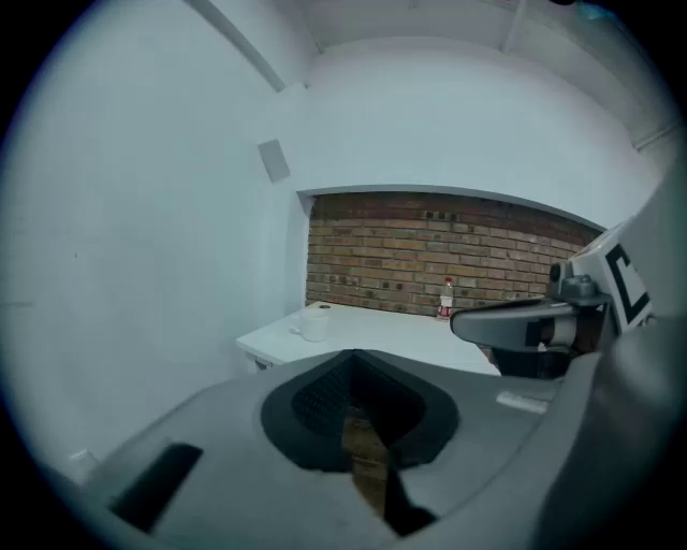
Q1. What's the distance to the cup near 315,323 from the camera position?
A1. It's about 50.2 cm away.

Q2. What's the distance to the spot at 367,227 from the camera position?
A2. It's about 89.5 cm away.

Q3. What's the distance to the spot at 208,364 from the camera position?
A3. It's about 55.2 cm away.

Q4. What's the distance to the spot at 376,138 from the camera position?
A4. It's about 68.6 cm away.

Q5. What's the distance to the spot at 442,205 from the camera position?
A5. It's about 75.5 cm away.

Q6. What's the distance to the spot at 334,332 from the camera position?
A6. It's about 59.6 cm away.

